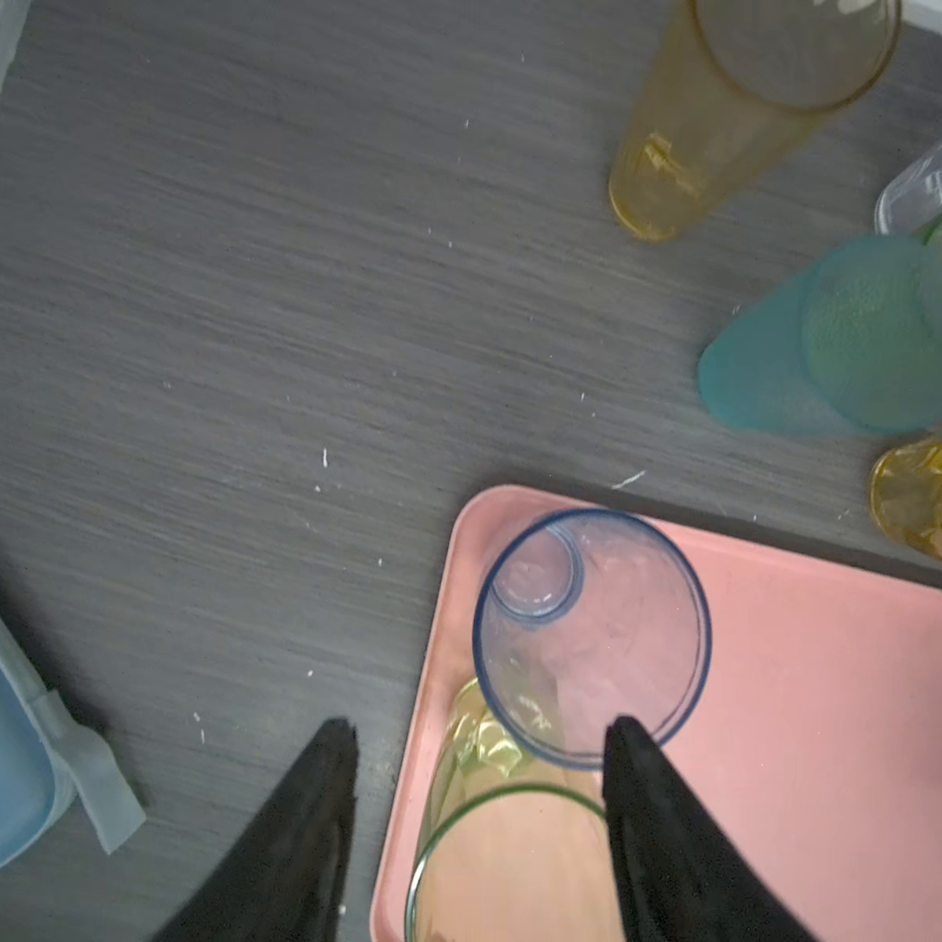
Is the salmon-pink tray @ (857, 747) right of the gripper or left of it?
right
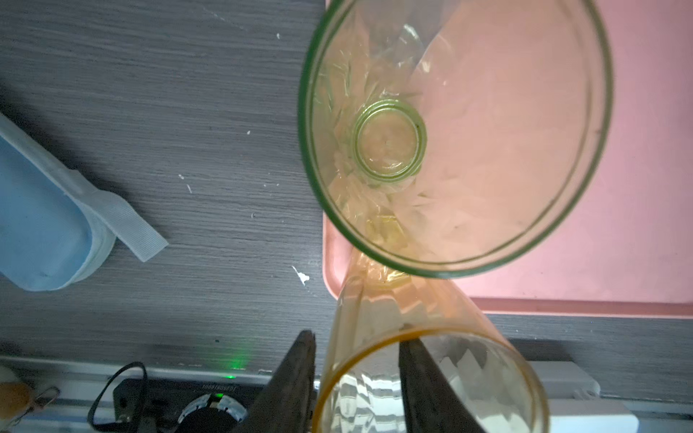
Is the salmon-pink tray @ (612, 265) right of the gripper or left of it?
right
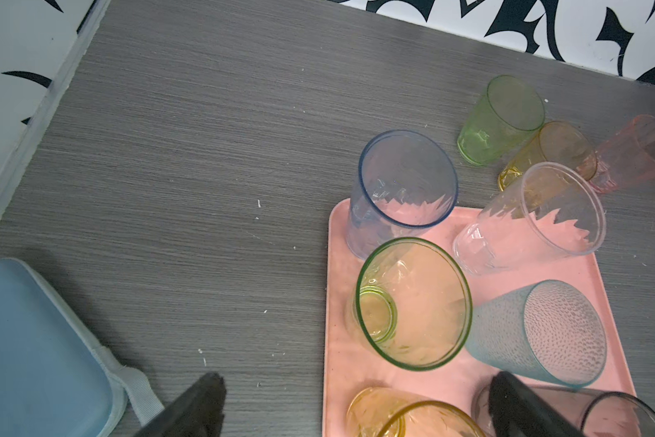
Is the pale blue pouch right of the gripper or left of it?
left
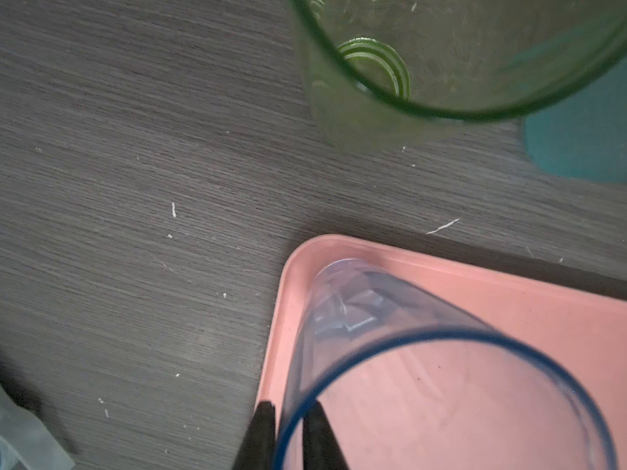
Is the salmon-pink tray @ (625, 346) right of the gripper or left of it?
right
